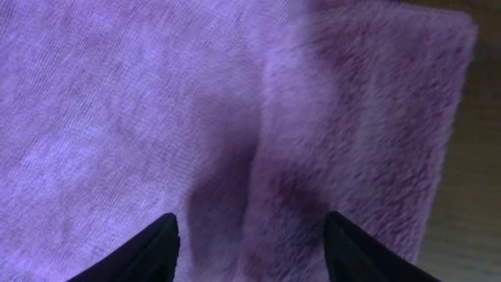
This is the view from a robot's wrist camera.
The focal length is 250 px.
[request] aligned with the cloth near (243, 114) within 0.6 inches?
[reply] No.
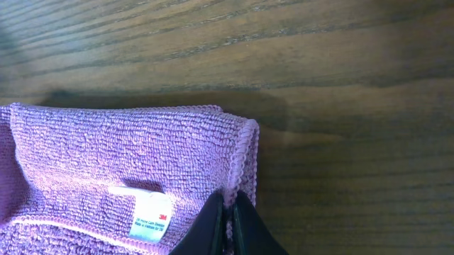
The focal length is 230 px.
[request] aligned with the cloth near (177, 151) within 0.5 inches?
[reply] No.
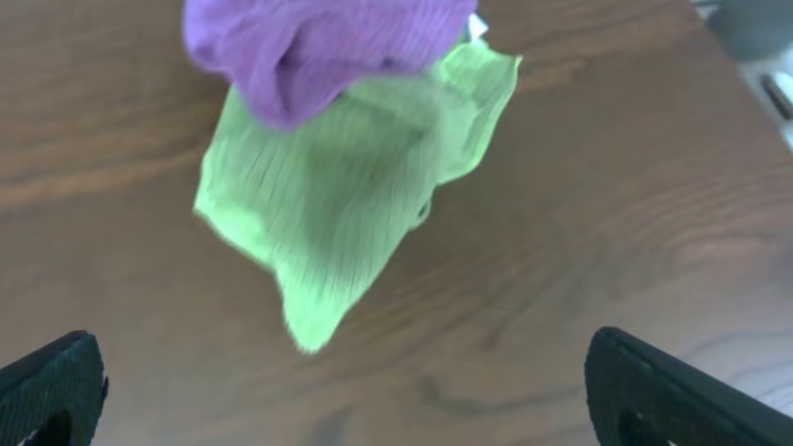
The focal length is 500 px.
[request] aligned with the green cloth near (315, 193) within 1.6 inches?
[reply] No.
